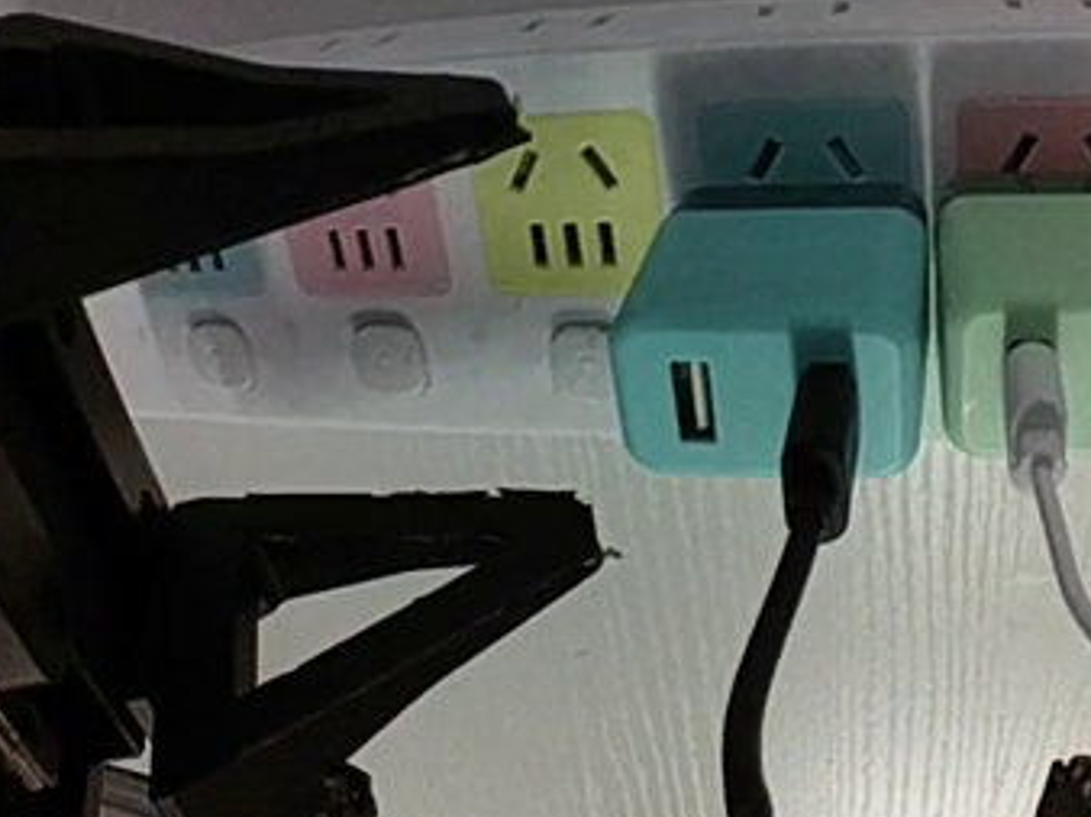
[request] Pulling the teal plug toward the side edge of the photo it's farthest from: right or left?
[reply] Left.
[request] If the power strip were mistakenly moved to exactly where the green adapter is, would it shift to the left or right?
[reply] Right.
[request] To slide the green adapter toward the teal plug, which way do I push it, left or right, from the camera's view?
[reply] Left.
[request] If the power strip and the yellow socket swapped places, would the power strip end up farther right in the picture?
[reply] No.
